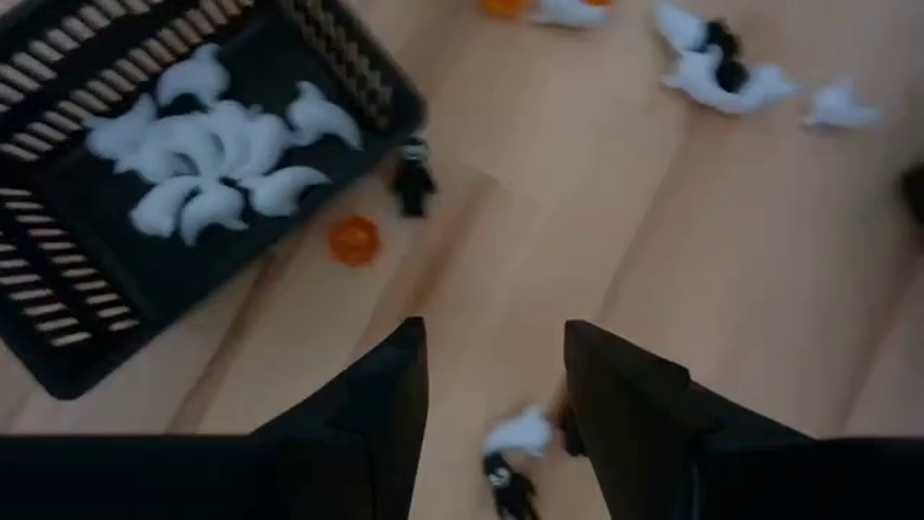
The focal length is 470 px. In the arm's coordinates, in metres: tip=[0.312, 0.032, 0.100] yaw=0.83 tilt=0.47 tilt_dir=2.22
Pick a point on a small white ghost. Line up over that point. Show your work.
Small white ghost: at (839, 110)
Where the gripper would land: (467, 330)
Offset right in the picture: about 0.184 m
Offset up in the picture: about 0.107 m
Picture right, in the arm's axes = (cos(yaw), sin(yaw)) = (cos(0.83), sin(0.83)) = (0.675, 0.738)
Picture up, in the arm's axes = (-sin(yaw), cos(yaw)) = (-0.738, 0.675)
Move = offset right * picture right + offset up * picture up = 0.184 * (0.675, 0.738) + 0.107 * (-0.738, 0.675) = (0.045, 0.208) m
New position = tip + move = (0.312, 0.032) + (0.045, 0.208) = (0.357, 0.240) m
Length of the move = sqrt(0.045^2 + 0.208^2) = 0.213 m
Lined up to begin with (within 0.02 m)? 0.213 >= 0.02, so no
